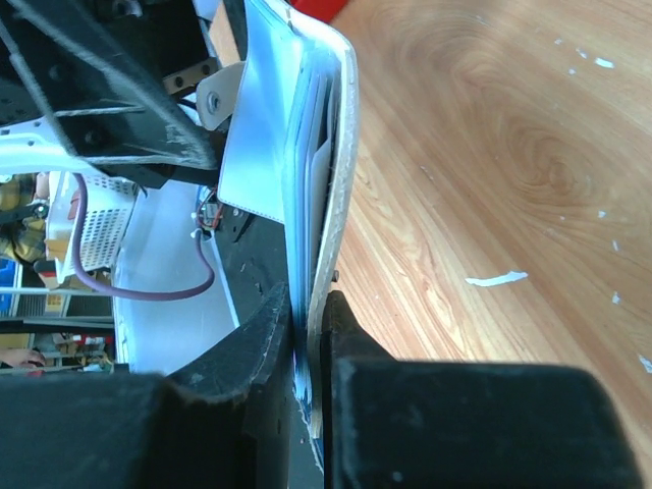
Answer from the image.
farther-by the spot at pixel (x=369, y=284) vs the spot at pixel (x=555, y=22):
8.8 centimeters
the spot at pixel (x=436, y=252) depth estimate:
24.9 centimeters
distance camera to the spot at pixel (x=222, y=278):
47.4 centimeters
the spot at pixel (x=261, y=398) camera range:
7.6 centimeters
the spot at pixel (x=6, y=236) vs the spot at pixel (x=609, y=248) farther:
the spot at pixel (x=6, y=236)
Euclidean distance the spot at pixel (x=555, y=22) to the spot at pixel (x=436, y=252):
12.7 centimeters
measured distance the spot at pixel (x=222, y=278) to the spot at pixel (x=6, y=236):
119.3 centimeters
